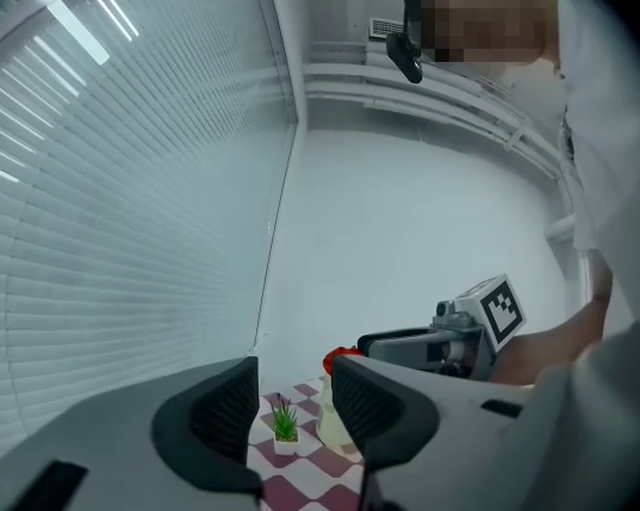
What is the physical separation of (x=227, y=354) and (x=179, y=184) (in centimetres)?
61.5

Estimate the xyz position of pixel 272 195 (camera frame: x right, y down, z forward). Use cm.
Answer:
(-25.8, -33.4, 95.5)

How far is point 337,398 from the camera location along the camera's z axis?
0.084 meters

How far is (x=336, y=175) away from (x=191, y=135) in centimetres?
119.5

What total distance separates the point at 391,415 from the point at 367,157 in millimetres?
1696

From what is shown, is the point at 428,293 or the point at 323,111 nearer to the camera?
the point at 428,293

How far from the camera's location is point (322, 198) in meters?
1.327

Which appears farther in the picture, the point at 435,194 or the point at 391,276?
the point at 435,194

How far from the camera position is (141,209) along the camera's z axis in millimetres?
233

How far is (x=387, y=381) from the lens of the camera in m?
0.060

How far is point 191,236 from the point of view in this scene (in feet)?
1.264

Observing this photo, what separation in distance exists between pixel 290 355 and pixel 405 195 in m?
1.425

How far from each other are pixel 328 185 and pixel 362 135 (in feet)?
2.273

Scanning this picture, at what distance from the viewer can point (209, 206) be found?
1.459ft

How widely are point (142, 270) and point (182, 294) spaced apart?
0.138 m

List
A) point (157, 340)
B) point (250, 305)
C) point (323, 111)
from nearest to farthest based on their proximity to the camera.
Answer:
point (157, 340) < point (250, 305) < point (323, 111)

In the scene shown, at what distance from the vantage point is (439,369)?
154 millimetres

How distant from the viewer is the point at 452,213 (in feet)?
4.293

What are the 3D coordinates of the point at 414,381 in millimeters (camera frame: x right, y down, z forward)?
(38, 48, 57)

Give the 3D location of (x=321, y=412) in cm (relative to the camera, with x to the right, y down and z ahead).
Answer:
(1.3, 38.3, 34.8)

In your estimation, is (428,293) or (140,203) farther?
(428,293)

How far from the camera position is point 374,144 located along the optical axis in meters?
1.489

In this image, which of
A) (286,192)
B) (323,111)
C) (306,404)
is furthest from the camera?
(323,111)
